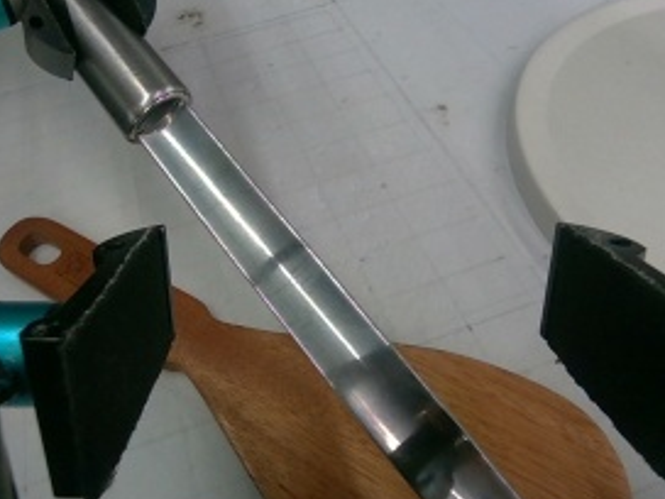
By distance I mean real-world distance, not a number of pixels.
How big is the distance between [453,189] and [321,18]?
0.137 metres

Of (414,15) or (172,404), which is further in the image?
(414,15)

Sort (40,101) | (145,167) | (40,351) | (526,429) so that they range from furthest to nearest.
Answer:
(40,101) > (145,167) > (526,429) > (40,351)

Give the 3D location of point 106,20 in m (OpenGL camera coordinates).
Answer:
(-0.065, 0.066, -0.148)

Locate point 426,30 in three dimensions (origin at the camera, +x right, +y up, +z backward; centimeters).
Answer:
(4.8, 11.2, -27.1)

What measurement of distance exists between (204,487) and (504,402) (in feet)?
0.287

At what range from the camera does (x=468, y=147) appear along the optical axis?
0.724ft

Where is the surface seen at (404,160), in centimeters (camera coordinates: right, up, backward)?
(2.9, 3.7, -21.8)

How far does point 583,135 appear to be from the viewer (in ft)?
0.676

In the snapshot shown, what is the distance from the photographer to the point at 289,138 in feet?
0.756

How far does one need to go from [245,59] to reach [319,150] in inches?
3.09

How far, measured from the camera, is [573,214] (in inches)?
7.27

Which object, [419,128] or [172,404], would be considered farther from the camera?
[419,128]

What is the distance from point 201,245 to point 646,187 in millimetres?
160

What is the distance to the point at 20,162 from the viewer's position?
9.18 inches

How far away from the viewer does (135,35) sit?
14.9 cm

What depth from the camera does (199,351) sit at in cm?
16.5

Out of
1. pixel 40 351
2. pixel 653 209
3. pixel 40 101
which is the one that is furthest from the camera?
pixel 40 101

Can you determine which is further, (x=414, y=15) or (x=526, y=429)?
(x=414, y=15)

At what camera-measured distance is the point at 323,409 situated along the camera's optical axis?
0.504ft

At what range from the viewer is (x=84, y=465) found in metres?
0.066

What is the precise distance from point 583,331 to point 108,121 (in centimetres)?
22.6

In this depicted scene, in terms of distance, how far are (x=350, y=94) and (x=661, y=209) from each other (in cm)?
13.2
